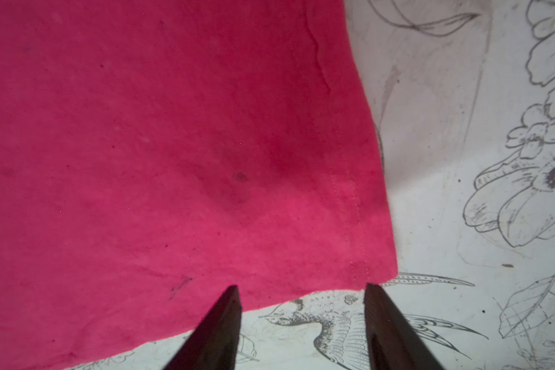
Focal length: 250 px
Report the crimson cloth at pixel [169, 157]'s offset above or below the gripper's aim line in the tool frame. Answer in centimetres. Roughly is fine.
Up by 4 centimetres.
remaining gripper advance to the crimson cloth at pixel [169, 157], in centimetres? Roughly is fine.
Approx. 3 centimetres.
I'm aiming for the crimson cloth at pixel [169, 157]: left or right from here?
Left!
